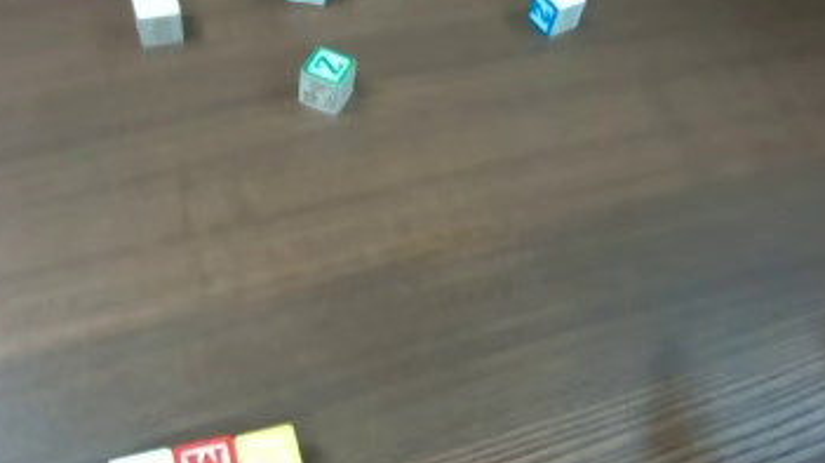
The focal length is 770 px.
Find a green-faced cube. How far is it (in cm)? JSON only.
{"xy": [327, 81], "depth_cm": 51.6}
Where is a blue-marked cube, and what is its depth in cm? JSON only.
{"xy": [555, 10], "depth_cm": 59.6}
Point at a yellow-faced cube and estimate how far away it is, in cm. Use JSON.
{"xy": [269, 457], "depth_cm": 37.4}
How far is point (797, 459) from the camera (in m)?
0.446
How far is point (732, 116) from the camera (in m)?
0.593
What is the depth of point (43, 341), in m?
0.419
